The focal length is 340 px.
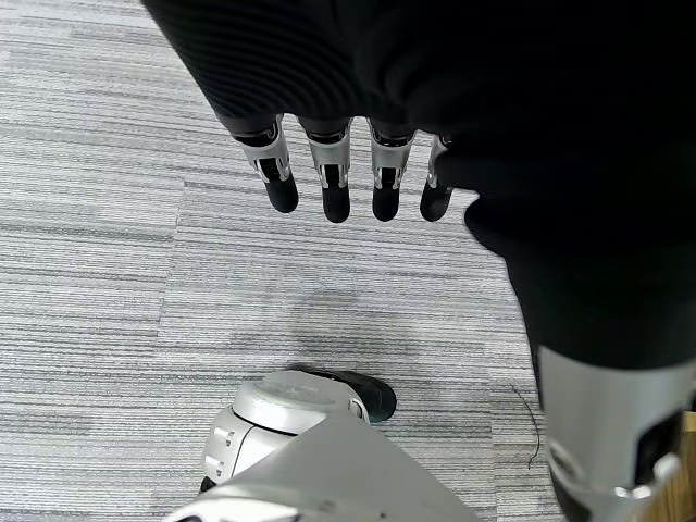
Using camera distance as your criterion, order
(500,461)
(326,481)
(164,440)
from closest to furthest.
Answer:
(326,481), (164,440), (500,461)

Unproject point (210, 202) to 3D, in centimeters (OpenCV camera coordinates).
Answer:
(-24.8, -13.3, 58.4)

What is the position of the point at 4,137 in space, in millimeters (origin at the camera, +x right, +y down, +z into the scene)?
(-589, -241, 564)

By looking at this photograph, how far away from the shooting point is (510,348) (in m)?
0.59

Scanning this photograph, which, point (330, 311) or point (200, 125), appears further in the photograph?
point (200, 125)

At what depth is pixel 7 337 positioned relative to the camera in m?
0.50

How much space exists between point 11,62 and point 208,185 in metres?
0.43

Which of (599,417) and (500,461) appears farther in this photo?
(500,461)

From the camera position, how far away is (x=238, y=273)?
564mm

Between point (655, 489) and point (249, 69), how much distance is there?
131mm

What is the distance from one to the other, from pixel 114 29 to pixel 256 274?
0.55 meters

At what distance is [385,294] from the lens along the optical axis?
23.08 inches

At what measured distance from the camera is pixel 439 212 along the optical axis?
7.58 inches

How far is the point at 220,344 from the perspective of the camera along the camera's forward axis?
1.761ft

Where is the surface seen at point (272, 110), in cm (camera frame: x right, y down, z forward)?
(-2.2, -4.5, 9.0)

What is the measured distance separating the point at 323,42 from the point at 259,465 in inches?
6.67

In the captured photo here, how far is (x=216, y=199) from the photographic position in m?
0.59

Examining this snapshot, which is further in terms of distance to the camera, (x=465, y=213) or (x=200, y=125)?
(x=200, y=125)

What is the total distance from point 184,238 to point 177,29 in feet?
1.82

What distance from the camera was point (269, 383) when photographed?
285 millimetres

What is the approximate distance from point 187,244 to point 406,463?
0.51 metres

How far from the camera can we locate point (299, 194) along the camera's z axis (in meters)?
0.61

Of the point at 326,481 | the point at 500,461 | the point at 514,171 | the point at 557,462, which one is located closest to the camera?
the point at 514,171
